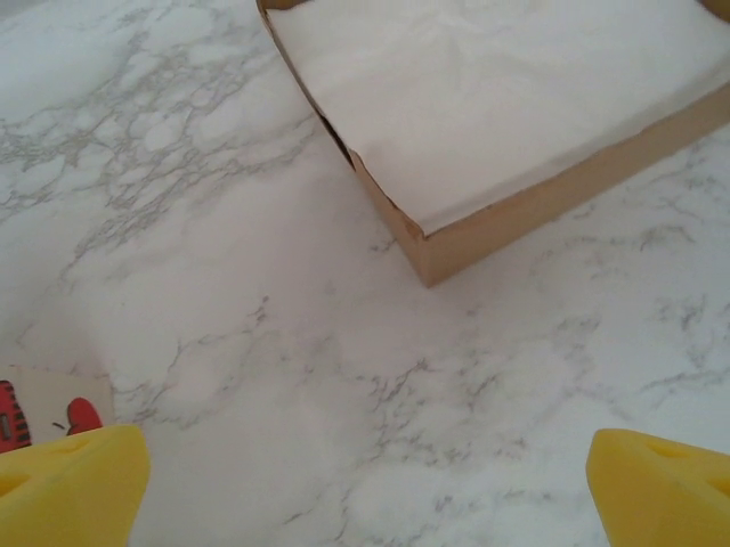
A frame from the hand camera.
the napkin box at (x=513, y=219) fingertip range ... 5.7 inches
